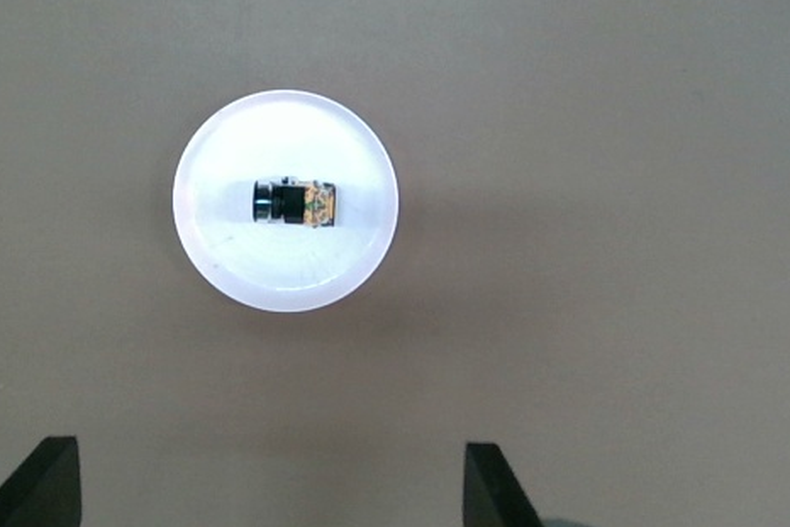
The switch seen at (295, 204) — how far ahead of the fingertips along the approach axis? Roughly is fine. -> 37 cm.
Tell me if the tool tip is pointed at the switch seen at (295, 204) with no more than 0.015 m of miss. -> No.
